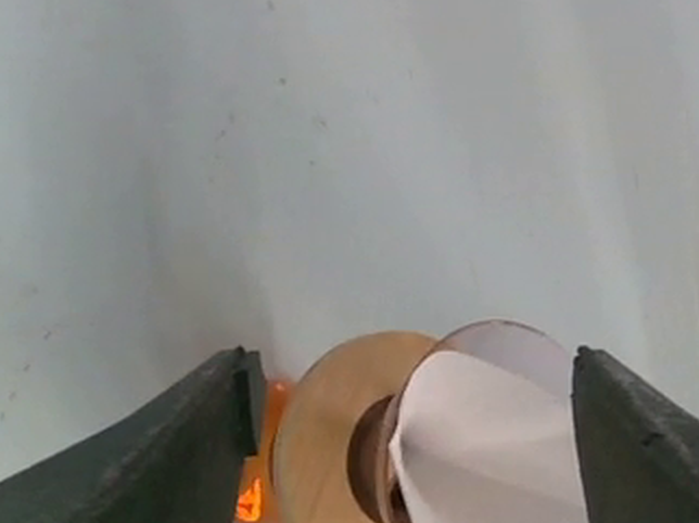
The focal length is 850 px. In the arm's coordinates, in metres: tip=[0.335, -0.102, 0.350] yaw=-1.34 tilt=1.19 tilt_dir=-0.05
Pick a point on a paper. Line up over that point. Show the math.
Paper: at (483, 445)
Spot straight below the gripper: (25, 424)
Offset right in the image: about 0.116 m
Offset up in the image: about -0.012 m
Image right, in the arm's axes = (cos(yaw), sin(yaw)) = (cos(-1.34), sin(-1.34)) = (0.229, -0.973)
Image up, in the arm's axes = (-sin(yaw), cos(yaw)) = (0.973, 0.229)
Move = offset right * image right + offset up * image up = 0.116 * (0.229, -0.973) + (-0.012) * (0.973, 0.229) = (0.015, -0.116) m
New position = tip + move = (0.335, -0.102) + (0.015, -0.116) = (0.350, -0.218) m
Distance to move = sqrt(0.015^2 + (-0.116)^2) = 0.117 m
Lined up before the move (within 0.02 m)? 0.117 >= 0.02, so no
